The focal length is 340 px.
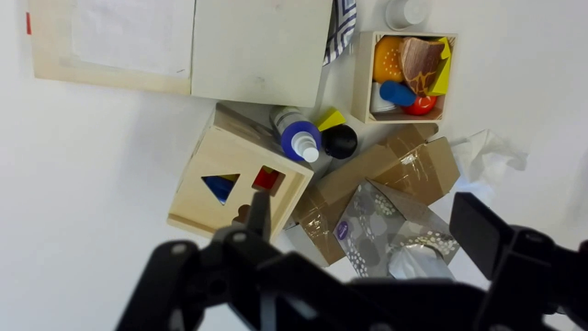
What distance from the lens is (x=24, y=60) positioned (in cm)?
44.3

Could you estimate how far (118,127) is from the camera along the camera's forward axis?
19.44 inches

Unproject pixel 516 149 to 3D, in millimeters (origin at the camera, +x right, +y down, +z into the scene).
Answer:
(414, -33, 637)

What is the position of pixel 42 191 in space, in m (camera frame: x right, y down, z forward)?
(-0.381, 0.037, 0.504)

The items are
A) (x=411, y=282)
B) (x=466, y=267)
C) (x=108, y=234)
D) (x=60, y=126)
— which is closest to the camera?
(x=411, y=282)

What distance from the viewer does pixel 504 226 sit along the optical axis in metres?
0.13

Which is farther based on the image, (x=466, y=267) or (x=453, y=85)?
(x=466, y=267)

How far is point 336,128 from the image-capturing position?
53.3 centimetres

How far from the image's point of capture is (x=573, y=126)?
0.64m

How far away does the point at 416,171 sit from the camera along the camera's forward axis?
22.35 inches

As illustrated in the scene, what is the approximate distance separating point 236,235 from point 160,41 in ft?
1.29

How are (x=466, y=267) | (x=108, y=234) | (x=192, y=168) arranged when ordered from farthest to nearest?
(x=466, y=267) > (x=108, y=234) > (x=192, y=168)

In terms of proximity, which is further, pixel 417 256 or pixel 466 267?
pixel 466 267

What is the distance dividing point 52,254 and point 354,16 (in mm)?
596

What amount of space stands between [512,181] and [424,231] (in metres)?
0.35

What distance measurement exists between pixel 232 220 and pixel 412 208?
25.7cm

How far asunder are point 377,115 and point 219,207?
27.9 centimetres

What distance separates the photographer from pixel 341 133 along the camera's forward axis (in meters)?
0.53

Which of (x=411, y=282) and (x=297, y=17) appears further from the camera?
(x=297, y=17)

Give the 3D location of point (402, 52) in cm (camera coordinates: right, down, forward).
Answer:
(14.8, -16.1, 47.6)

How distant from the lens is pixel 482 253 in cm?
13.4

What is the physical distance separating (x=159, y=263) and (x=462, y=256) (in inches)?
29.89

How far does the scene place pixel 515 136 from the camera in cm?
62.5
